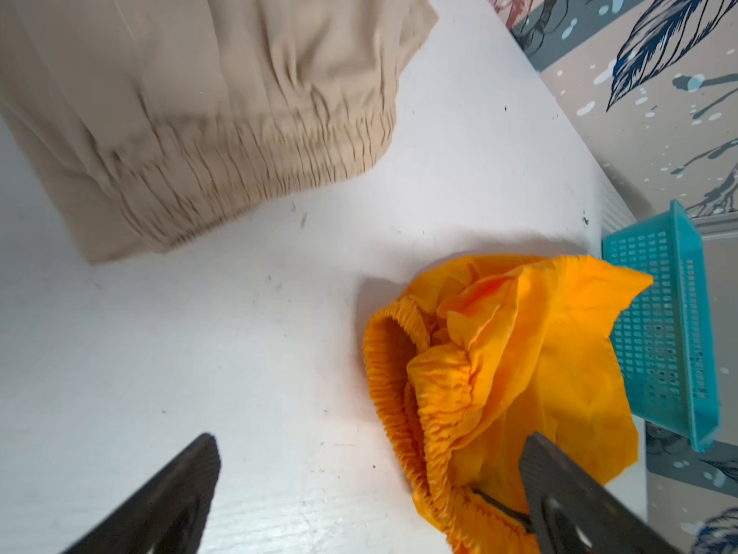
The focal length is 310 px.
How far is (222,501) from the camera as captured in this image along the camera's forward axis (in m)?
0.17

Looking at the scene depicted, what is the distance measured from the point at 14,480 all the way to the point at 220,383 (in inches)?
3.12

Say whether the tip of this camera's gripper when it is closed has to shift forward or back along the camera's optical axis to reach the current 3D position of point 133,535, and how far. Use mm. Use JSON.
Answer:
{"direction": "back", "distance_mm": 30}

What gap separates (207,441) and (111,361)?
0.09 m

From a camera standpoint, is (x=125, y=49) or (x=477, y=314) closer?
(x=125, y=49)

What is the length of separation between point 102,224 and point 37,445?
0.09 meters

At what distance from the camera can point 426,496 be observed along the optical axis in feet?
0.62

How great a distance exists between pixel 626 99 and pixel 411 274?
51.3cm

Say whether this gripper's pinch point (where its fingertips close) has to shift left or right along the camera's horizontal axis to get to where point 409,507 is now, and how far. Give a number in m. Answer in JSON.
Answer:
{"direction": "right", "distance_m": 0.033}

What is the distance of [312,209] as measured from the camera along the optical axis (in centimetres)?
21.6

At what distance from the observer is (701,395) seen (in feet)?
1.94

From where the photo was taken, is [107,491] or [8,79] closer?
[8,79]

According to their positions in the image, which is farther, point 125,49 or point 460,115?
point 460,115

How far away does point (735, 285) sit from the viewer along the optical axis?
25.55 inches

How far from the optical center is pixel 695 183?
0.62 meters

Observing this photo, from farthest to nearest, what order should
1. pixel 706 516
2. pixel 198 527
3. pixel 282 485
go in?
1. pixel 706 516
2. pixel 282 485
3. pixel 198 527

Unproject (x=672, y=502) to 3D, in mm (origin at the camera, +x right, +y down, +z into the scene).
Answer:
(602, 419, 629)

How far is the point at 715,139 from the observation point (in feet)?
1.74

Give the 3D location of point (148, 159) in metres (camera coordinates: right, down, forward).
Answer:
(-0.090, -0.045, 0.126)

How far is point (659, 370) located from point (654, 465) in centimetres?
34.2

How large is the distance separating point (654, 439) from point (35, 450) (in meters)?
0.96

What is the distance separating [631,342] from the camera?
1.677 ft

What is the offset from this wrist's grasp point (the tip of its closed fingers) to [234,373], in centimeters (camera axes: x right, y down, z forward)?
(-7.6, 0.2, 8.3)

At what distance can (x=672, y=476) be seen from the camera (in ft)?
2.10

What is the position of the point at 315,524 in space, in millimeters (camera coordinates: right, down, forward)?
(-34, 147, 202)

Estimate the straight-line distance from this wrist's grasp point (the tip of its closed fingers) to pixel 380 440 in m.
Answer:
0.16

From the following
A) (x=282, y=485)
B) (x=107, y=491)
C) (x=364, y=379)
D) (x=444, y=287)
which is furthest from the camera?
(x=444, y=287)
